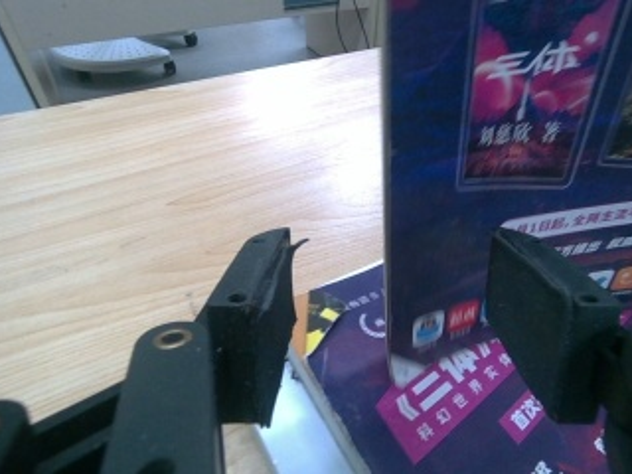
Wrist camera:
| pixel (364, 289) range from camera | 19 cm |
| pixel (95, 32) range from camera | 126 cm |
| the upright magazine at (567, 119) range from camera | 12 cm |
| pixel (374, 137) range from camera | 35 cm |
